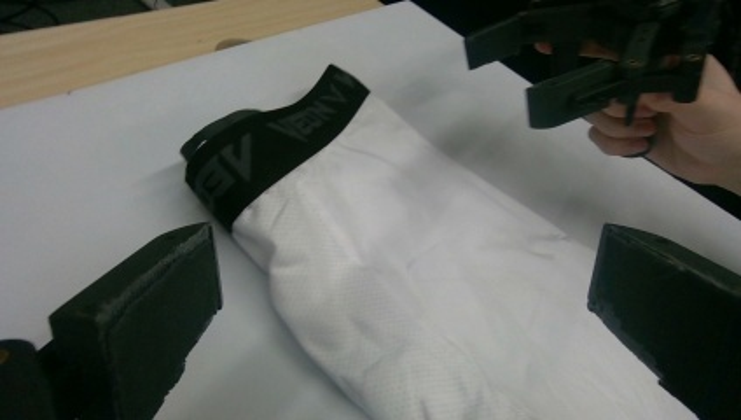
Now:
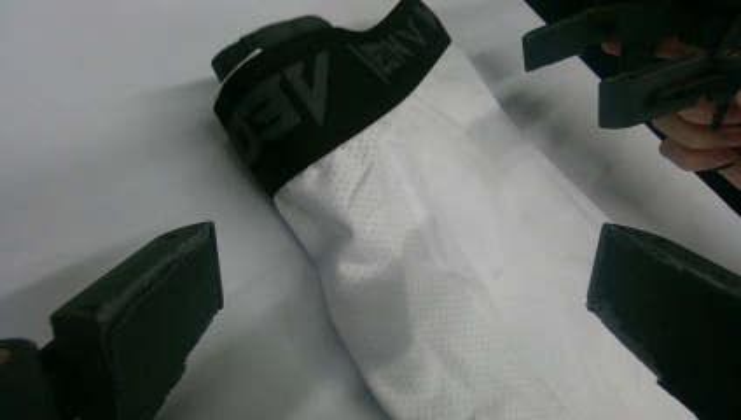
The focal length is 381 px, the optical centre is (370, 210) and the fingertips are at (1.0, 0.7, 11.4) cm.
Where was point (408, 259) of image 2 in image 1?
[328, 261]
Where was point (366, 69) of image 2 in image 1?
[283, 136]
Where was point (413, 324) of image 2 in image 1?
[334, 304]
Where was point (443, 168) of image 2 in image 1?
[361, 192]
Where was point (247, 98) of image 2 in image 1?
[200, 172]
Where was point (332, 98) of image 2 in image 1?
[255, 163]
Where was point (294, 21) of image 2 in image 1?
[227, 117]
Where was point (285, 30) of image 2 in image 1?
[221, 125]
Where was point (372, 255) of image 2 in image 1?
[293, 260]
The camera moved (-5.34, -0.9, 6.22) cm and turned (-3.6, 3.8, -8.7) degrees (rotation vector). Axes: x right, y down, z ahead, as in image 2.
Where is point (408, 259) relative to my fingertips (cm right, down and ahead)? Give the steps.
Match in image 1: (328, 261)
Lens distortion: small
Without the rotation = (328, 261) rotated by (3.6, -3.8, 8.7) degrees = (297, 228)
Parallax in x = 297 − 408 = -111 px
Pixels from centre = 297 − 370 = -73 px
Depth = (focal length × move right − pixels from centre × move ahead) / parallax = (381 × (-5.34) − (-73) × 6.22) / (-111) = (-2034.54 − (-454.06)) / (-111) = -1580.48 / (-111) = 14.2 cm
Right of the camera = (x − centre x) × depth / focal length = (408 − 370) × 14.2 / 381 = 1.4 cm
Down from the camera = (y − centre y) × depth / focal length = (259 − 210) × 14.2 / 381 = 1.8 cm
Offset = (right, down, depth) − fingertips = (1.4, 1.8, 14.2) − (1.0, 0.7, 11.4) = (0.4, 1.1, 2.8) cm
Is that point where the fingertips would close? no
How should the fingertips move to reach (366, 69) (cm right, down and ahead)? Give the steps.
Match in image 1: (283, 136)
Lens distortion: small
Without the rotation = (283, 136) rotated by (3.6, -3.8, 8.7) degrees = (269, 95)
Parallax in x = 269 − 366 = -97 px
Pixels from centre = 269 − 370 = -101 px
Depth = (focal length × move right − pixels from centre × move ahead) / parallax = (381 × (-5.34) − (-101) × 6.22) / (-97) = (-2034.54 − (-628.22)) / (-97) = -1406.32 / (-97) = 14.5 cm
Right of the camera = (x − centre x) × depth / focal length = (366 − 370) × 14.5 / 381 = -0.2 cm
Down from the camera = (y − centre y) × depth / focal length = (69 − 210) × 14.5 / 381 = -5.4 cm
Offset = (right, down, depth) − fingertips = (-0.2, -5.4, 14.5) − (1.0, 0.7, 11.4) = (-1.2, -6.1, 3.1) cm
Is that point where the fingertips would close? no
